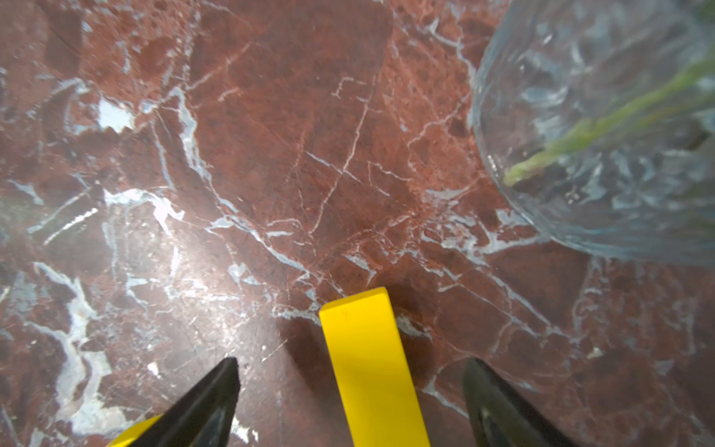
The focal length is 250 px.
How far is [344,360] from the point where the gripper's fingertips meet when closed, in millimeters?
11

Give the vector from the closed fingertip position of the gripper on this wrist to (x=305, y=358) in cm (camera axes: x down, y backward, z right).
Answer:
(0.9, -2.5, -2.2)

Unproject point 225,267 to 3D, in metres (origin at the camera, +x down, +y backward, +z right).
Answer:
(0.020, -0.122, -0.061)

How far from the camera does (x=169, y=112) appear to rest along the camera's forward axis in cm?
12.5

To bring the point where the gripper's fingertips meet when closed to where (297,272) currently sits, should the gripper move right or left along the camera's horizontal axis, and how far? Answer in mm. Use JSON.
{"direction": "left", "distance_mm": 26}

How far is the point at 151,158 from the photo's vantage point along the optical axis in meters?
0.125

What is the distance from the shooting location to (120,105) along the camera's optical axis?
126 millimetres

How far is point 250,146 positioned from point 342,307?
3.30 inches

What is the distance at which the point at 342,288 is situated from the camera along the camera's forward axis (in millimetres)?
120

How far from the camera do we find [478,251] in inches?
4.62

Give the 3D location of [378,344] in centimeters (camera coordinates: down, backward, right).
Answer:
(4.7, -10.4, 1.2)

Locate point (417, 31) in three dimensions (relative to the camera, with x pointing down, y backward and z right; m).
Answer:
(-0.087, -0.122, 0.033)

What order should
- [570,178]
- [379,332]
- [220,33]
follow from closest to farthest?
[570,178], [379,332], [220,33]

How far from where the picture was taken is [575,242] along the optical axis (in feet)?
0.333

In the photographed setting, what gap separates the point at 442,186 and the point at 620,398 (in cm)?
11.8

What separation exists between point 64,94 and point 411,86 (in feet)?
0.576

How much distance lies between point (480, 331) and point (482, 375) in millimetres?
38

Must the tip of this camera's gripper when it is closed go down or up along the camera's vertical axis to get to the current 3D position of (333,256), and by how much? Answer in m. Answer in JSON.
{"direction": "up", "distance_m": 0.036}

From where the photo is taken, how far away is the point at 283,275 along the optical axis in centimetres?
12.1

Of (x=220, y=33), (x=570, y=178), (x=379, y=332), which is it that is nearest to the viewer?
(x=570, y=178)

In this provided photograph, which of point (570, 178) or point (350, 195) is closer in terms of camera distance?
point (570, 178)

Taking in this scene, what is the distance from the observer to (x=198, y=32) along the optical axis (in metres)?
0.125

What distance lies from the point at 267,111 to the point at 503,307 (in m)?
0.141

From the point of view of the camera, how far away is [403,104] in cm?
12.1

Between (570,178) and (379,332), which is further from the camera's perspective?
(379,332)

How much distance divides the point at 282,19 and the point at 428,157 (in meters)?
0.096
